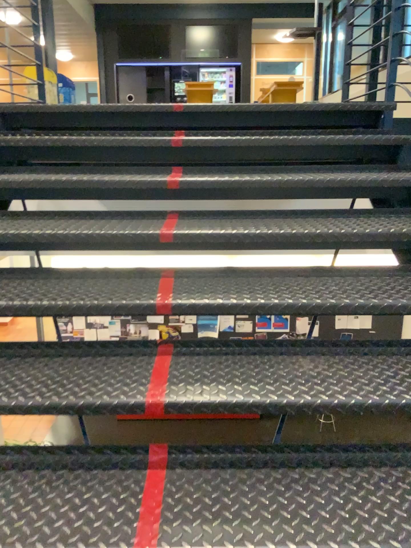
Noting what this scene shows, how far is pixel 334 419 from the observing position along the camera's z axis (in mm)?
1209

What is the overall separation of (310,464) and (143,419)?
17.8 inches

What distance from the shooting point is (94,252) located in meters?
1.77

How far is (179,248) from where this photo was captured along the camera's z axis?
1790 millimetres

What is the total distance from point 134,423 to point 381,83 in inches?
93.3

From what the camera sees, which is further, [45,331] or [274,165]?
[274,165]

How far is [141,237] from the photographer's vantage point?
1.72 m

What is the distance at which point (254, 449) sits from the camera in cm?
123

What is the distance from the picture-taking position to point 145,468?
3.82 ft

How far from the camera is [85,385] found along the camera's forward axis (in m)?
1.25

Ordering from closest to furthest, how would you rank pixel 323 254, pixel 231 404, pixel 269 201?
1. pixel 231 404
2. pixel 323 254
3. pixel 269 201

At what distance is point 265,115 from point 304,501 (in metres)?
1.98

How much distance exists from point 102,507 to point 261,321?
69cm

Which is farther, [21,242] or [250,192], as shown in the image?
[250,192]

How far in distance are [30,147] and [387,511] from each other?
213cm

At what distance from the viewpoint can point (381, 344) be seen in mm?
1475

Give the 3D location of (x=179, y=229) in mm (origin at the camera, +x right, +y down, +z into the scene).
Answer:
(-93, -147, 1724)

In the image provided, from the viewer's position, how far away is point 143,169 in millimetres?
2189

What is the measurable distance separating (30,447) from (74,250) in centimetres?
76

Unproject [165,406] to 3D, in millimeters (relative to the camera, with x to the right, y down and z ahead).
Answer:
(-104, 363, 1199)

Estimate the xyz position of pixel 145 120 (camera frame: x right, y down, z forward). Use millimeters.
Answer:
(-321, -805, 2488)

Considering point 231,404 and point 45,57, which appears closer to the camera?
point 231,404

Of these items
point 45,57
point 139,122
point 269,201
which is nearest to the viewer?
point 269,201
